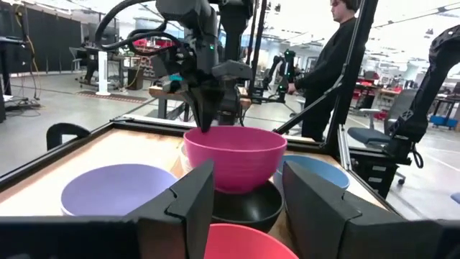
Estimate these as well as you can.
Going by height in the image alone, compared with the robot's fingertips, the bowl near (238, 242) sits lower.
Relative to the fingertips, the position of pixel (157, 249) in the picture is lower.
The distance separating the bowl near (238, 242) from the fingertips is 191 millimeters.
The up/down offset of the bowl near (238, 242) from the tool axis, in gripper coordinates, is 155 millimeters down.
